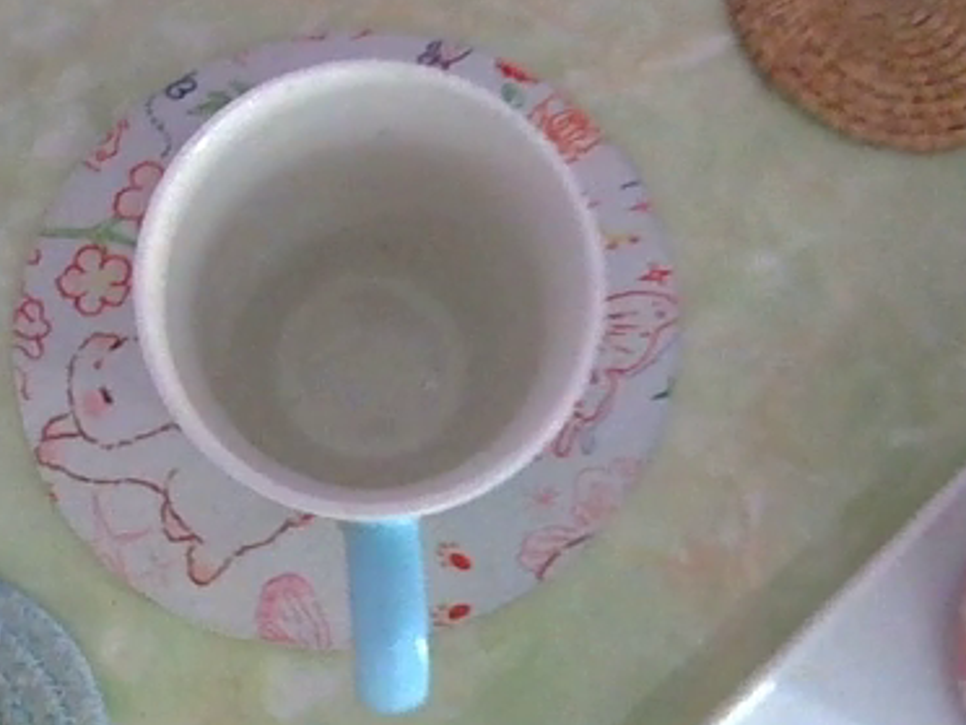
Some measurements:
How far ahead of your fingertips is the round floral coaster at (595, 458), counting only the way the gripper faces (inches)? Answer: Roughly 6.3 inches
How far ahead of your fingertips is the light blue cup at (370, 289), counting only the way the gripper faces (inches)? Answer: Roughly 7.3 inches
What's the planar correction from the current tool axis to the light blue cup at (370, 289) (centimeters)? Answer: 3.0 centimeters left, 5.8 centimeters down
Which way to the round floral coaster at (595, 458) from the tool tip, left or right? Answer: Right
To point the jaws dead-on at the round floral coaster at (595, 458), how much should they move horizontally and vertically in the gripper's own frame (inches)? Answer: 1.3 inches right, 3.8 inches down
